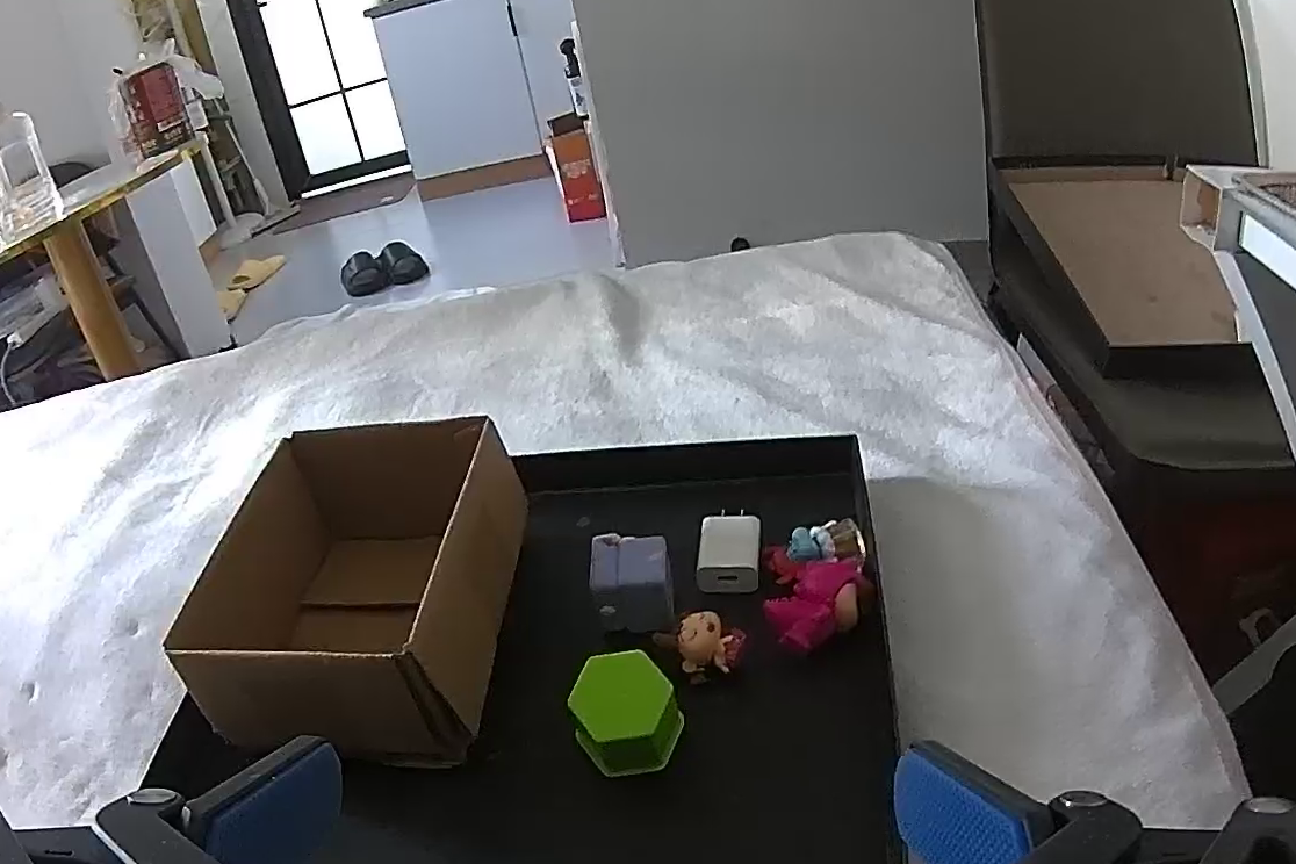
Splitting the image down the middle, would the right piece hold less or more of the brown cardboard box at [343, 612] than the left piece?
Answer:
Less.
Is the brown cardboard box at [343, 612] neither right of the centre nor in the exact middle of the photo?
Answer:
Yes.
